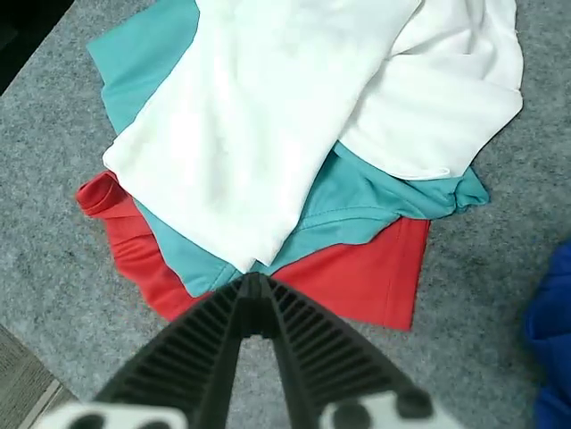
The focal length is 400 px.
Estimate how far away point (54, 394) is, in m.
1.04
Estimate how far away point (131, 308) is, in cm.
31.1
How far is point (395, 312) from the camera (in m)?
0.27
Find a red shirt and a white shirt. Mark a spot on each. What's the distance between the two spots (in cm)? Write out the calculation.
Red shirt: at (357, 281), depth: about 28.0 cm
White shirt: at (267, 117), depth: about 27.7 cm
Difference in the image plane: about 12.9 cm
Depth difference = 28.0 - 27.7 = 0.3 cm
Distance = sqrt(difference in the image plane^2 + depth difference^2) = sqrt(12.9^2 + 0.3^2) = 12.9 cm
